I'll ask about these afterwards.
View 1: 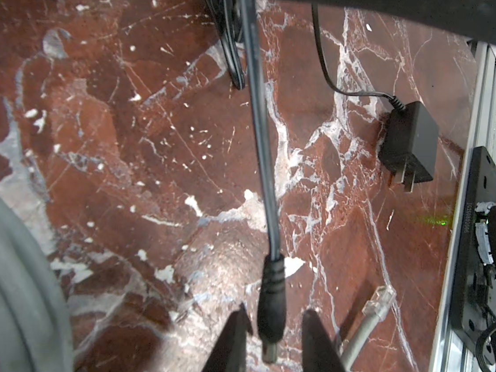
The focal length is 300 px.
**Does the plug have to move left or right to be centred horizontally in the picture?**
left

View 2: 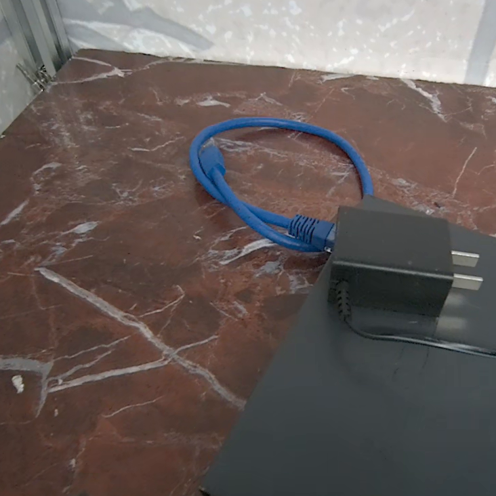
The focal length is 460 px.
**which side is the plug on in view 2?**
right

